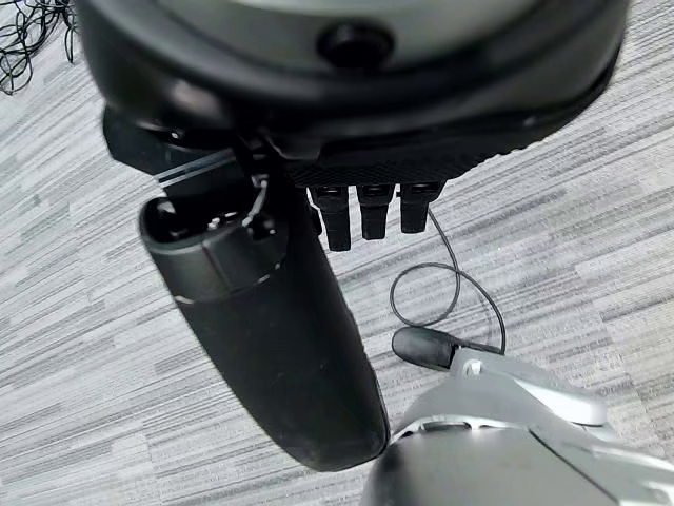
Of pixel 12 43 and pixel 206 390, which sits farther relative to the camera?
pixel 12 43

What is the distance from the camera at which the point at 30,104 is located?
92.4 centimetres

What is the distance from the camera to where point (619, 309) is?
0.505 meters

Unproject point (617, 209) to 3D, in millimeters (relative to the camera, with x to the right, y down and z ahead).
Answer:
(456, -88, 515)

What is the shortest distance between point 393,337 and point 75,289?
811 mm

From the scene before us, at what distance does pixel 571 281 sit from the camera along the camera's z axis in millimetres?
526

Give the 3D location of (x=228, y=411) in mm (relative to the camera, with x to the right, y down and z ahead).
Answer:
(-231, 316, 681)

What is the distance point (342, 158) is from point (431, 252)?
56.0 cm

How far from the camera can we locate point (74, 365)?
0.803m

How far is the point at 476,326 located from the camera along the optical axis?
559mm

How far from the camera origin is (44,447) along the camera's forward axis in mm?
815

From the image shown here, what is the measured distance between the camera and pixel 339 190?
12.1 centimetres

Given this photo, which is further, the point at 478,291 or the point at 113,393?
the point at 113,393

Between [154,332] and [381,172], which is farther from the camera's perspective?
[154,332]

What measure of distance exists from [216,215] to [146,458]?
905 mm

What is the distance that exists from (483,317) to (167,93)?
0.596 m

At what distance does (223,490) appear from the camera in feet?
2.207

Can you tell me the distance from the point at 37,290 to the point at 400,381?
97.6 centimetres

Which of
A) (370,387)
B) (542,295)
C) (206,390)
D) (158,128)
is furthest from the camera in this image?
(206,390)

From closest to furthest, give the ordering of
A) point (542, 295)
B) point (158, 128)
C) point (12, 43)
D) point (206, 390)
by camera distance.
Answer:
point (158, 128) < point (542, 295) < point (206, 390) < point (12, 43)

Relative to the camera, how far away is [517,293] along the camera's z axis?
0.546m

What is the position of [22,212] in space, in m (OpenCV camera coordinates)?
(-0.890, -0.145, 0.897)

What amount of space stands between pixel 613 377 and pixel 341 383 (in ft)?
2.071
